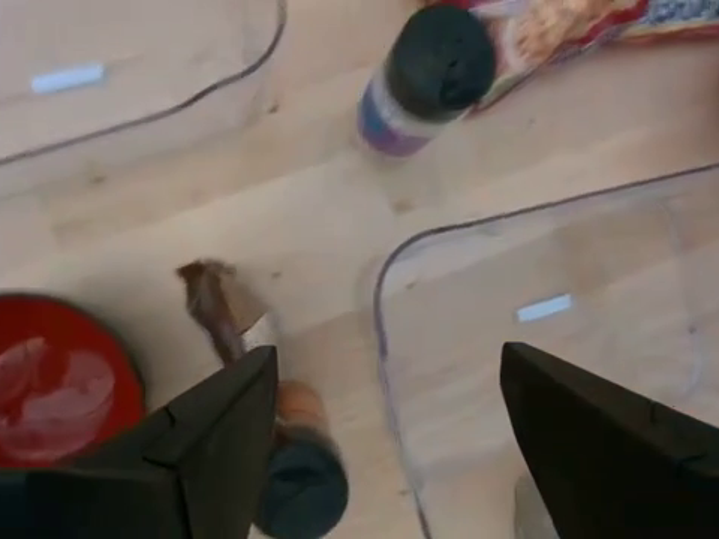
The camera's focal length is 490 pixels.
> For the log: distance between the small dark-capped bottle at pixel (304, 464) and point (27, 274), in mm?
200
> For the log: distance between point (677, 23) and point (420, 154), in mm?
177
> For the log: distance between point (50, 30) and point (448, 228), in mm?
261
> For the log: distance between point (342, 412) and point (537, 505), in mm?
145
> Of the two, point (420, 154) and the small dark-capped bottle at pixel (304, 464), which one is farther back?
point (420, 154)
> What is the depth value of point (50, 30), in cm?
26.9
